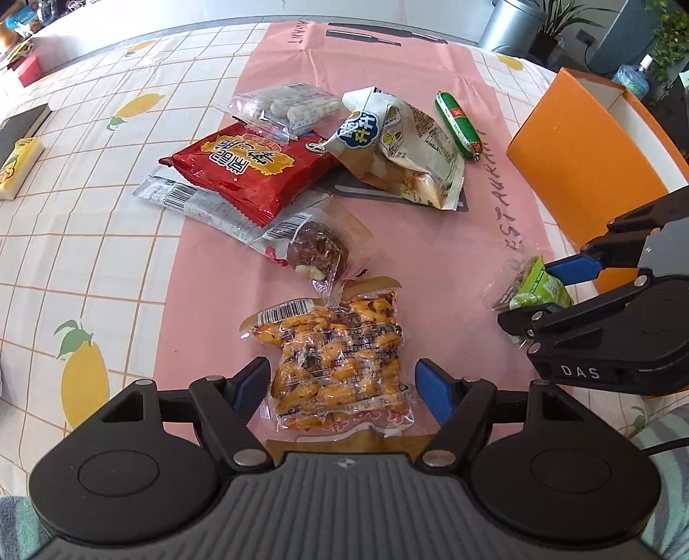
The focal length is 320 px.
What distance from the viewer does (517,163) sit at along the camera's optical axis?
0.859 feet

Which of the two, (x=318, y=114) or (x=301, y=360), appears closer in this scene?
(x=301, y=360)

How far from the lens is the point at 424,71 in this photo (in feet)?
0.99

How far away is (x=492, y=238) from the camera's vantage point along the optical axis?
0.23 meters

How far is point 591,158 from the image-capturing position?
18.5 centimetres

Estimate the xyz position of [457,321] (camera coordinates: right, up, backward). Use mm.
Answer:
(71, -21, -196)

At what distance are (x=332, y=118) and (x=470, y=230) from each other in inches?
5.58

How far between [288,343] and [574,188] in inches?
10.14

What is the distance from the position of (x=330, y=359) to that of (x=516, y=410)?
0.261 feet

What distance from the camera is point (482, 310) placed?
0.660 ft

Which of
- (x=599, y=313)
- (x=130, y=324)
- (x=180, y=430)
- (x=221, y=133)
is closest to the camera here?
(x=599, y=313)

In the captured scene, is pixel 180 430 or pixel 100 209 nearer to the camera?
pixel 180 430

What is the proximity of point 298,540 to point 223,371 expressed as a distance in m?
0.14

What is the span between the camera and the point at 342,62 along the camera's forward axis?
288mm

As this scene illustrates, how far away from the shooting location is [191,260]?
188 mm

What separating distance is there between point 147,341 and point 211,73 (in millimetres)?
279

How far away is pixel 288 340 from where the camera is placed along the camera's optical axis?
0.14m

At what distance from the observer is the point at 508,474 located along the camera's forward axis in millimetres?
50

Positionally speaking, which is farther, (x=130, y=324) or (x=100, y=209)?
(x=100, y=209)

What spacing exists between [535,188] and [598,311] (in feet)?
0.65

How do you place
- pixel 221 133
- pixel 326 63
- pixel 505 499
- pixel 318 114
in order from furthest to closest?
1. pixel 326 63
2. pixel 318 114
3. pixel 221 133
4. pixel 505 499

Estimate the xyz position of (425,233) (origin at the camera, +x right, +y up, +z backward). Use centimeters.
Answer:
(5.5, 3.8, -21.8)

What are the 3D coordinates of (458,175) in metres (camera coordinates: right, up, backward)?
(0.087, 0.087, -0.227)
